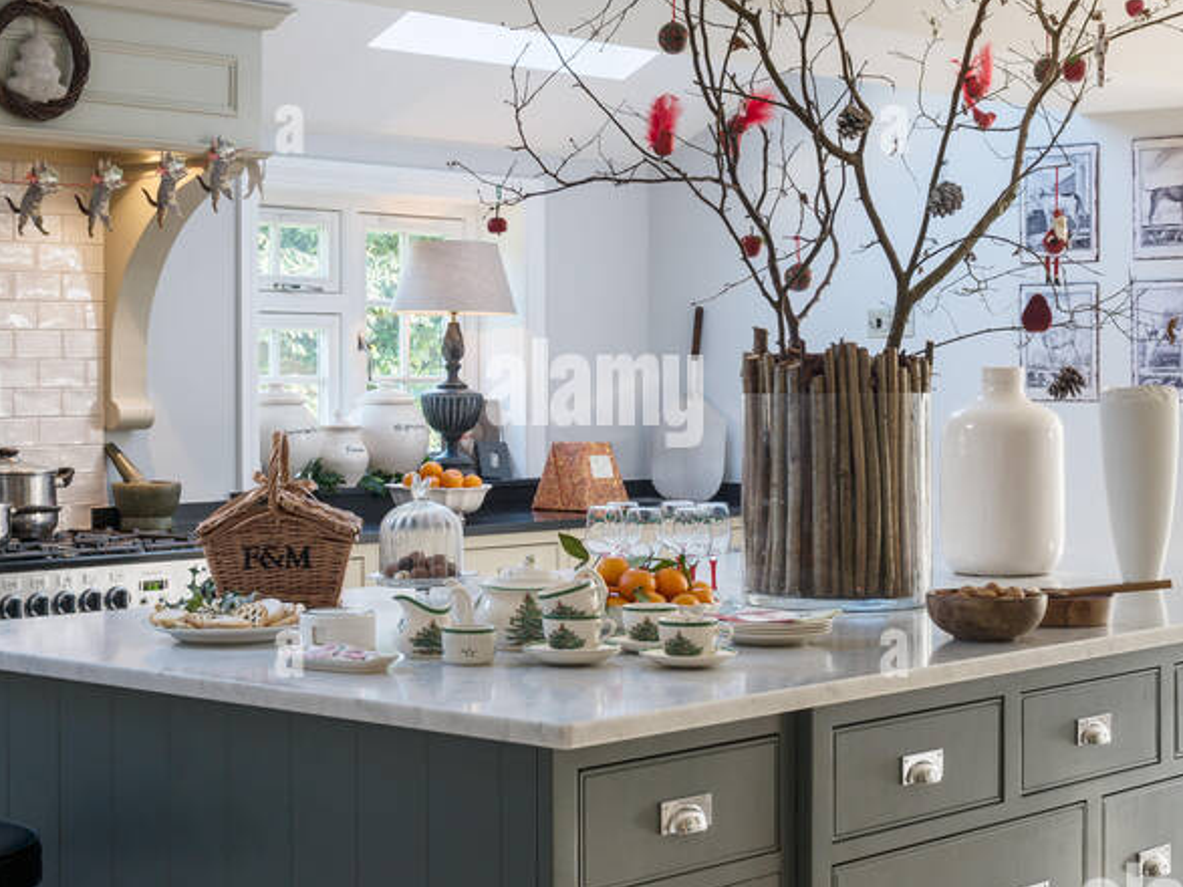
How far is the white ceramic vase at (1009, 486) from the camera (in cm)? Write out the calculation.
Opposite edges: (1002, 365), (1001, 580)
Real span ≈ 38.3 cm
Apparent span = √((1002 − 1001)² + (580 − 365)²) = 215 px
Focal length ≈ 2130 px
Distance from the camera = focal length × real span ÷ apparent span = 2130 × 38.3 ÷ 215 = 379.4 cm
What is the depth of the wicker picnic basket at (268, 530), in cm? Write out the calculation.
Opposite edges: (308, 484), (219, 591)
Real span ≈ 24.1 cm
Apparent span = √((308 − 219)² + (591 − 484)²) = 139 px
Distance from the camera = focal length × real span ÷ apparent span = 2130 × 24.1 ÷ 139 = 369.3 cm
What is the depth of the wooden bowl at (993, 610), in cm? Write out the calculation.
Opposite edges: (927, 612), (1045, 612)
Real span ≈ 18.5 cm
Apparent span = 1045 − 927 = 118 px
Distance from the camera = focal length × real span ÷ apparent span = 2130 × 18.5 ÷ 118 = 333.9 cm
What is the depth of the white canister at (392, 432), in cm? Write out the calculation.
Opposite edges: (393, 388), (393, 476)
Real span ≈ 28.8 cm
Apparent span = 476 − 388 = 88 px
Distance from the camera = focal length × real span ÷ apparent span = 2130 × 28.8 ÷ 88 = 697.1 cm
